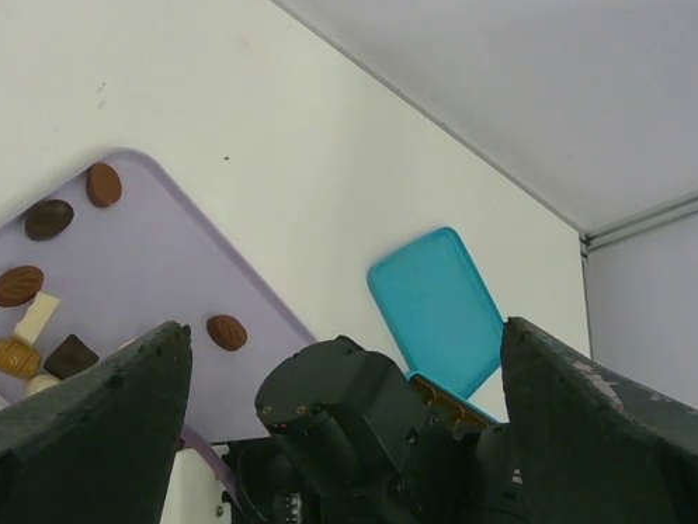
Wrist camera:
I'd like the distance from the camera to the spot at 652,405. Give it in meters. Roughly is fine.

0.09 m

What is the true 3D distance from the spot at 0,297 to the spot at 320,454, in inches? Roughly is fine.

10 in

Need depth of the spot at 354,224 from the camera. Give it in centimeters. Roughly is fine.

68 cm

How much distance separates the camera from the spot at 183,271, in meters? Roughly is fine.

0.51 m

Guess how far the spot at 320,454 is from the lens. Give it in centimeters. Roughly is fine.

28 cm

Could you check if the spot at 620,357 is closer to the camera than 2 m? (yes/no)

yes

